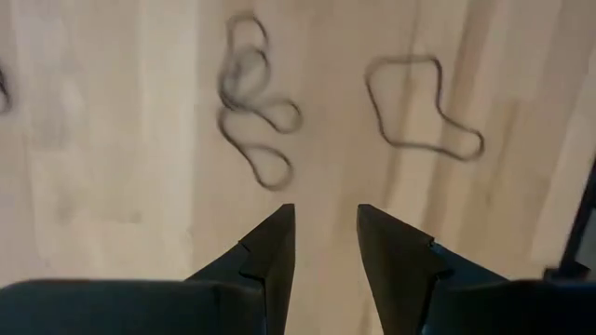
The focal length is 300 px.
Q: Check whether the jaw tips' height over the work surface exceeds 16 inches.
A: No.
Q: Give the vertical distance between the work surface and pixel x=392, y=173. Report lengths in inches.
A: It's 0.0 inches up.
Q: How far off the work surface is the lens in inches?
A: It's 10.9 inches up.
